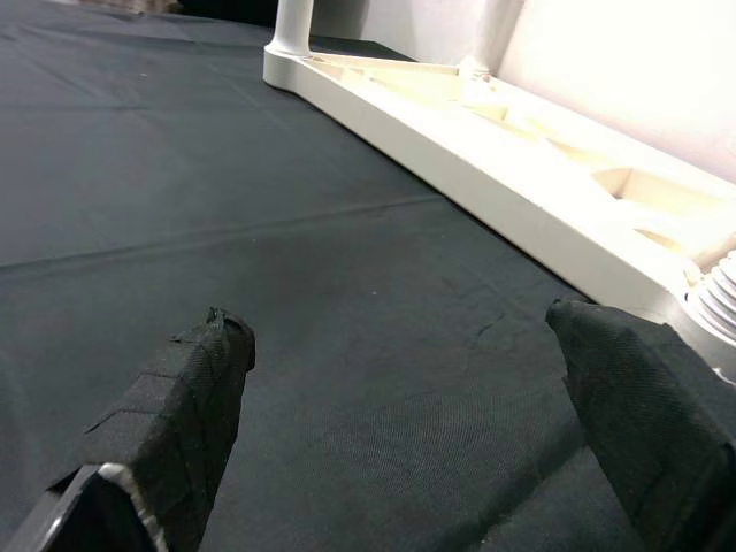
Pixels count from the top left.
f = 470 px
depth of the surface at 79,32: 51.5 cm.
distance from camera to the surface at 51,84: 39.0 cm.
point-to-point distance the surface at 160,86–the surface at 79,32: 16.1 cm.
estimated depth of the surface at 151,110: 40.2 cm.
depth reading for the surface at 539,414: 23.3 cm.
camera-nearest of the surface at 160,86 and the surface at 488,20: The surface at 160,86.
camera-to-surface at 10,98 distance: 35.2 cm.
